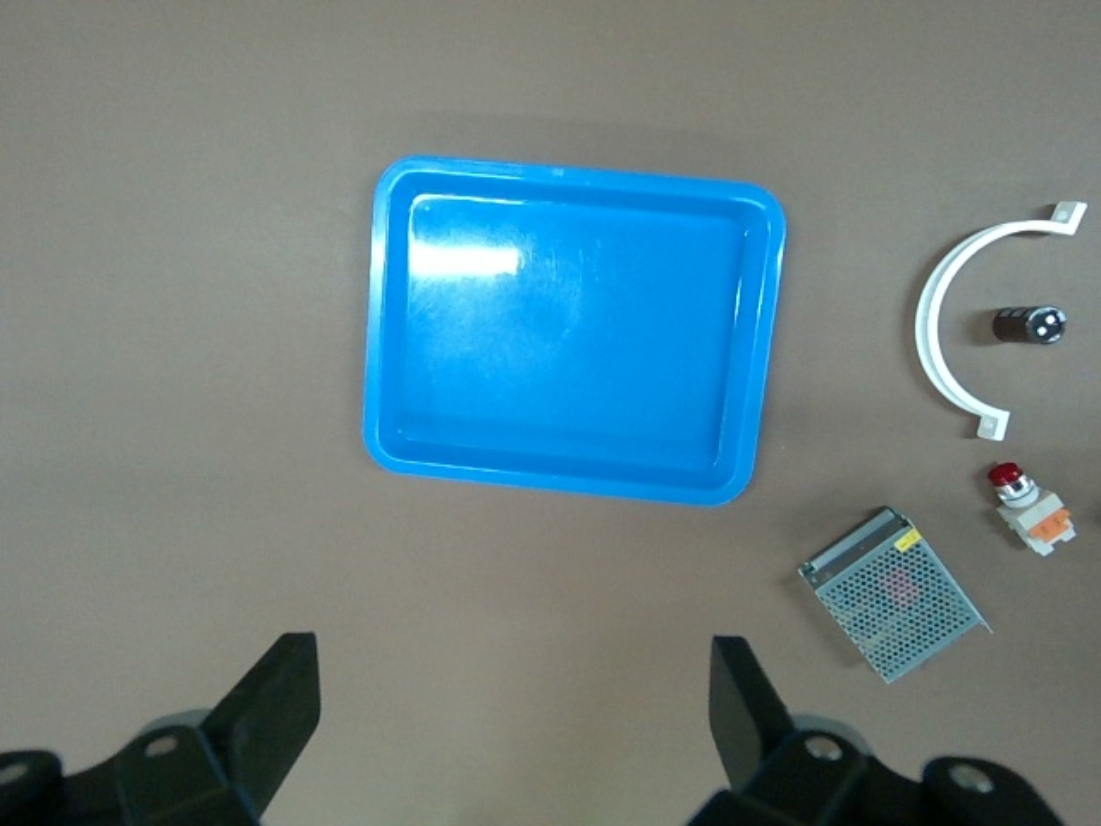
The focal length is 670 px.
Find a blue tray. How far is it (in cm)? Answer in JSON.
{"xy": [572, 319], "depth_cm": 57.7}
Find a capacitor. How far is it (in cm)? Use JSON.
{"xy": [1034, 326], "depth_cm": 51.6}
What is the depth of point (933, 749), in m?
0.628
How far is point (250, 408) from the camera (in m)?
0.605
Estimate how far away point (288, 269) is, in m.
0.583
